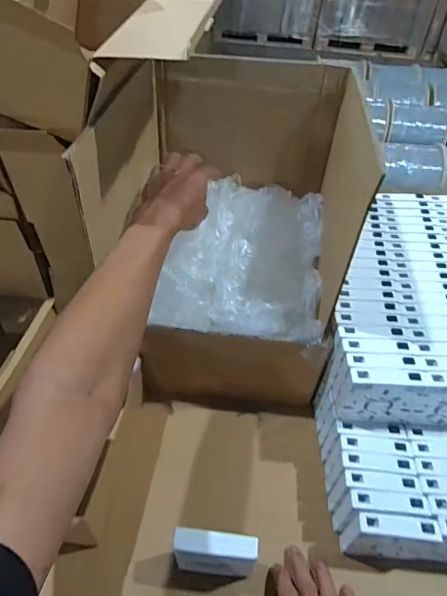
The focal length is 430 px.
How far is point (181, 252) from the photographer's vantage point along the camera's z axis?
572mm

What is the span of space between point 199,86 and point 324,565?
645mm

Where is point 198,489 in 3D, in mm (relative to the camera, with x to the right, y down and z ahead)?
(-32, 248, 556)

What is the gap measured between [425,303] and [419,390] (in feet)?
0.45

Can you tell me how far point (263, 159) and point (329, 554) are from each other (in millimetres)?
559

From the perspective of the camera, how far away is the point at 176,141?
675mm

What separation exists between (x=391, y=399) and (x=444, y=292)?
7.20 inches

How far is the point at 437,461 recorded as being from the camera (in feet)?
1.67

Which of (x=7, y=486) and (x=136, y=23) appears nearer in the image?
(x=7, y=486)

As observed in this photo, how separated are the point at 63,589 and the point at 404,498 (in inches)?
15.22

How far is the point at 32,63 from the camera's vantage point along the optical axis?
1.335 ft

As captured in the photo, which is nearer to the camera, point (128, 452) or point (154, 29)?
point (154, 29)

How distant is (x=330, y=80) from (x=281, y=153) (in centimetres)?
12.2

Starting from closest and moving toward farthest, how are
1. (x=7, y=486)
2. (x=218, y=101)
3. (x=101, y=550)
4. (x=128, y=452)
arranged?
(x=7, y=486), (x=101, y=550), (x=128, y=452), (x=218, y=101)

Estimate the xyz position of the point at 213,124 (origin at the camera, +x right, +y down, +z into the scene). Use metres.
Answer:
(-0.015, -0.267, 0.661)

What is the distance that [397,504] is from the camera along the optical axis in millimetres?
473

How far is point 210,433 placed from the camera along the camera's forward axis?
606 millimetres

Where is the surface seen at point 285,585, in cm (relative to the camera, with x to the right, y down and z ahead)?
(6.7, 30.8, 46.1)

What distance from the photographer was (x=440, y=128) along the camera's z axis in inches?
90.58

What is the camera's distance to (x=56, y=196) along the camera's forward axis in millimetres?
524

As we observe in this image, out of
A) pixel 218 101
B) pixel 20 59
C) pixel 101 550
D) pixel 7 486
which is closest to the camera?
pixel 7 486

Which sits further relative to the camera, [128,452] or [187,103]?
[187,103]

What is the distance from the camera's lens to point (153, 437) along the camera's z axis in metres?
0.60
